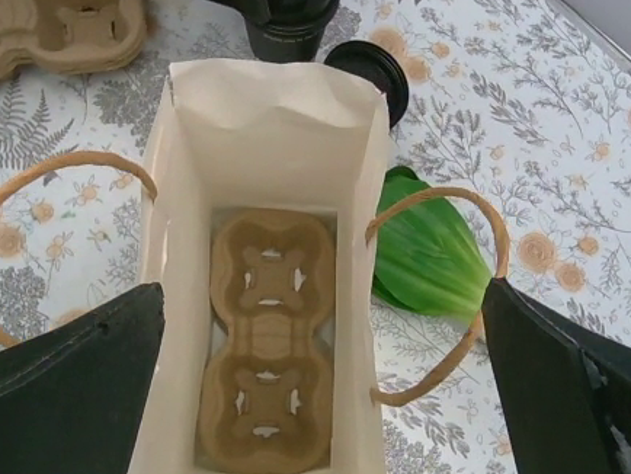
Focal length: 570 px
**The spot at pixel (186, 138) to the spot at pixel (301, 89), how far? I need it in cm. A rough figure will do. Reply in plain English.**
From the spot at pixel (186, 138) to the spot at pixel (301, 89) it is 7 centimeters.

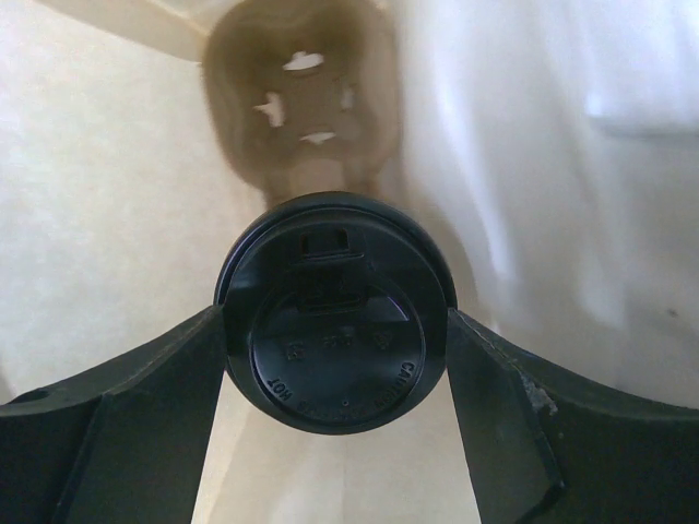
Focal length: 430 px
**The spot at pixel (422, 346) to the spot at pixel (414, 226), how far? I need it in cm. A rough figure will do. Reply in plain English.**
From the spot at pixel (422, 346) to the spot at pixel (414, 226) it is 4 centimeters.

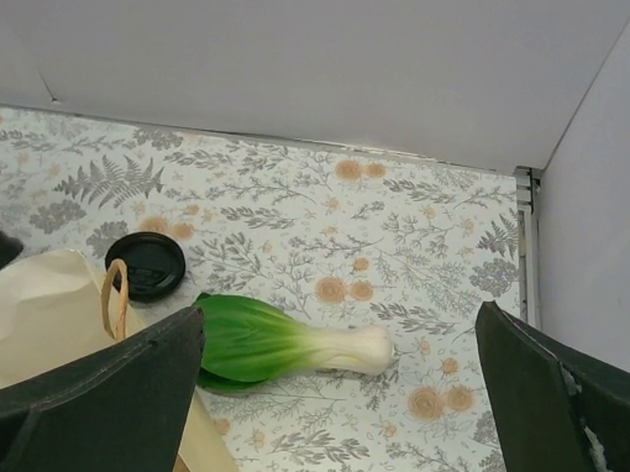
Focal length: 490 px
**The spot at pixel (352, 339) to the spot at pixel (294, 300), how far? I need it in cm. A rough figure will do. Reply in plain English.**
From the spot at pixel (352, 339) to the spot at pixel (294, 300) it is 11 centimeters.

